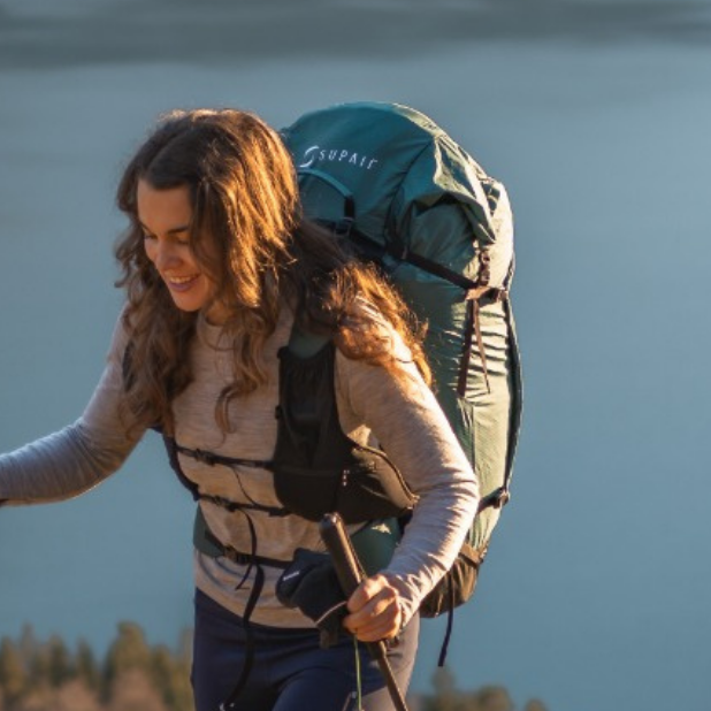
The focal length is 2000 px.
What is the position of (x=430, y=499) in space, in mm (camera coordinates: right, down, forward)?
(146, 281, 3893)

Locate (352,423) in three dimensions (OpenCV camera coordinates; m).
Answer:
(-0.01, 0.13, 3.94)

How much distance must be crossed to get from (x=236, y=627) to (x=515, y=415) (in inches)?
33.0

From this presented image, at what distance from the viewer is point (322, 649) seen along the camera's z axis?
12.9 feet

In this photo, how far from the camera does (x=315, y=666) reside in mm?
3966

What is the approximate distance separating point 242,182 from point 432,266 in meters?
0.57

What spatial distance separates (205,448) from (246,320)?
0.29 metres

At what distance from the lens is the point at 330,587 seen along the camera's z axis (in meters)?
3.82

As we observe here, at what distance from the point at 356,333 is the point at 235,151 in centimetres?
42

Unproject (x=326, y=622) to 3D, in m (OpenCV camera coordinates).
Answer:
(-0.06, 0.51, 3.81)

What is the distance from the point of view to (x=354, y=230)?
4.29m

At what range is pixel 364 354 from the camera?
3.86 m

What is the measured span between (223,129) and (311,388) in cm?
53

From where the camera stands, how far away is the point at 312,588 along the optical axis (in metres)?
3.83

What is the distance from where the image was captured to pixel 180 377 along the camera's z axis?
4100 millimetres

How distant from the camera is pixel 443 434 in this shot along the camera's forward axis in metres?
3.90

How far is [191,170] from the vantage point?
3.86m

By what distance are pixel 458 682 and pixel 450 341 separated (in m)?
75.2
